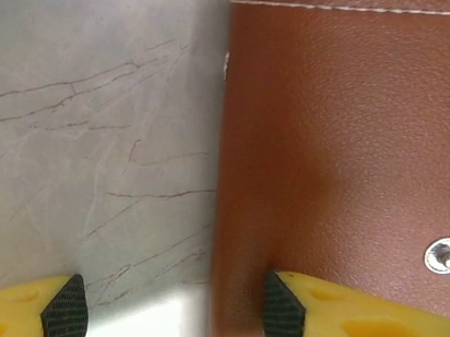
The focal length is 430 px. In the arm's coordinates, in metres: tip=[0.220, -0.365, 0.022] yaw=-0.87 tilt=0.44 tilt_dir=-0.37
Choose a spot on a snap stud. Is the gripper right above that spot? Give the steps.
Snap stud: at (446, 254)
Going straight down, the gripper lands at: (161, 277)
Error right in the picture: about 0.055 m
Error up in the picture: about 0.009 m
Picture right, in the arm's axes = (cos(yaw), sin(yaw)) = (cos(-0.87), sin(-0.87)) = (0.645, -0.764)
Picture up, in the arm's axes = (-sin(yaw), cos(yaw)) = (0.764, 0.645)
Move = error right * picture right + error up * picture up = 0.055 * (0.645, -0.764) + 0.009 * (0.764, 0.645) = (0.042, -0.036) m
New position = tip + move = (0.220, -0.365) + (0.042, -0.036) = (0.262, -0.401) m
Length of the move = sqrt(0.042^2 + (-0.036)^2) = 0.055 m
Lined up (within 0.02 m)? 0.055 >= 0.02, so no
